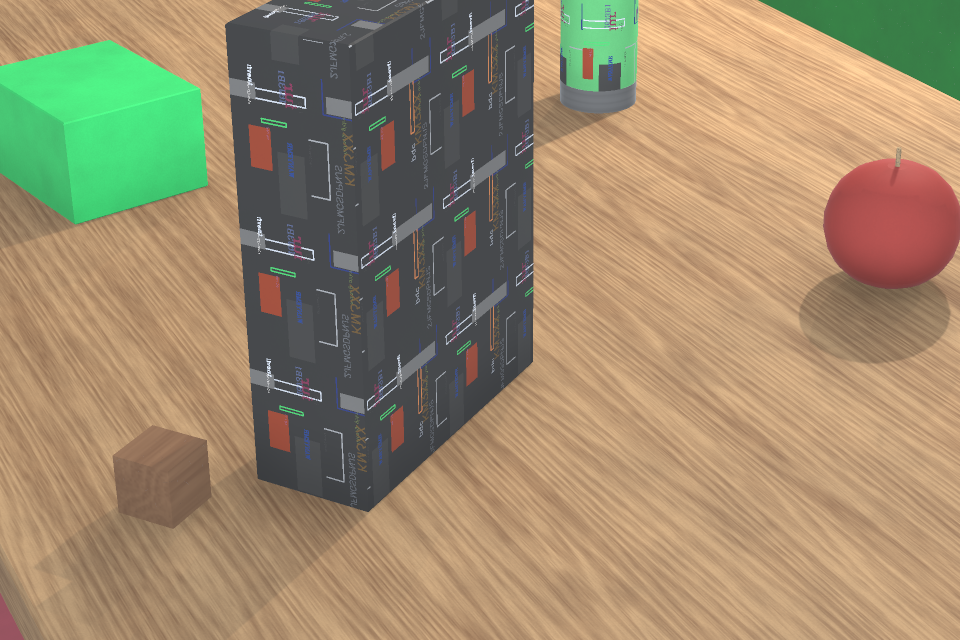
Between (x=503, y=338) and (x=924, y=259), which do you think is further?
(x=924, y=259)

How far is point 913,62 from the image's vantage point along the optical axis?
178.3cm

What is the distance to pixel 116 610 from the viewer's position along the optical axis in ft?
2.676

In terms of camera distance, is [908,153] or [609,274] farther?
[908,153]

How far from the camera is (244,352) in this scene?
101.1 cm

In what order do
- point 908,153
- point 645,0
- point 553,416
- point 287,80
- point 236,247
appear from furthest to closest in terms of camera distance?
point 645,0 → point 908,153 → point 236,247 → point 553,416 → point 287,80

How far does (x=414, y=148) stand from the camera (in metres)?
0.843

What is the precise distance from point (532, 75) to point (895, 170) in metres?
0.225

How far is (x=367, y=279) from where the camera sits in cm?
83.2

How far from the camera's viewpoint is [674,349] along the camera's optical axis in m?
1.009

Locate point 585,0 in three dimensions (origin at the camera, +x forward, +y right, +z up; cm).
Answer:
(126.1, 6.6, 20.0)

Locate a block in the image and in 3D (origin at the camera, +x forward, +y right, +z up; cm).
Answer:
[162,476], at (85.8, -13.5, -6.7)

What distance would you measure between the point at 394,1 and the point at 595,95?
47.6 cm

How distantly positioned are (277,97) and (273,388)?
0.450ft

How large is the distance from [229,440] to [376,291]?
0.137m

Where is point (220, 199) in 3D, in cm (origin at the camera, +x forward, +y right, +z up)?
(117.9, -15.2, 7.1)

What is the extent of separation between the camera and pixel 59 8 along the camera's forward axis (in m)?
1.492

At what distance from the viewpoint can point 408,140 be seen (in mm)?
837
